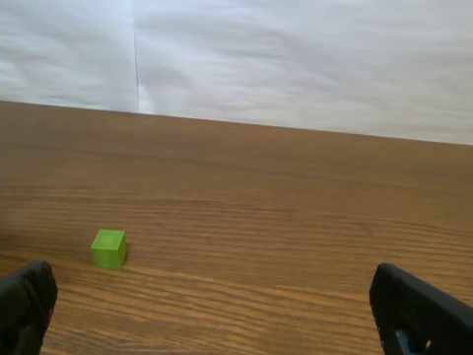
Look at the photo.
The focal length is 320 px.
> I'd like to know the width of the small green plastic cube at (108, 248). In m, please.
~0.032 m
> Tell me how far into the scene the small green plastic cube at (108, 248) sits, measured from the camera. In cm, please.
~30.6 cm
